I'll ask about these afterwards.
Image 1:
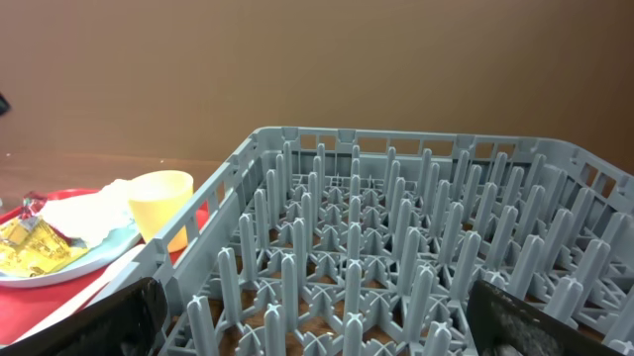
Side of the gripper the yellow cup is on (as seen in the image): left
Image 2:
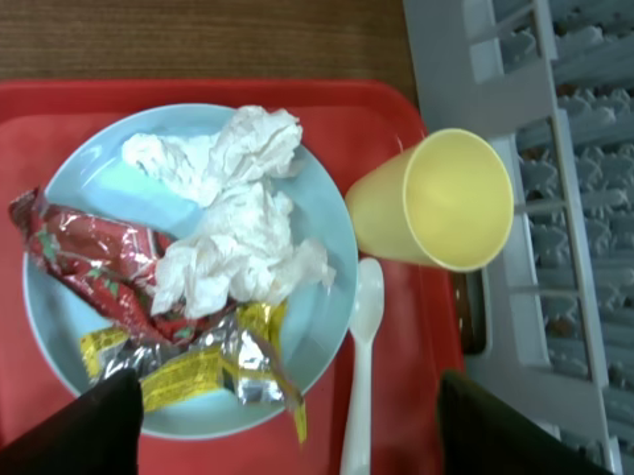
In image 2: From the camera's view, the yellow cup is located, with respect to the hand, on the right.
